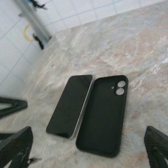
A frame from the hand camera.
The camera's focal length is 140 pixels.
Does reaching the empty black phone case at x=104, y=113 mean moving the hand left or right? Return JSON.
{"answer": "right"}
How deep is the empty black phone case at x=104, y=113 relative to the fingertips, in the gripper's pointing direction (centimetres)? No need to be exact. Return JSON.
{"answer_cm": 13}
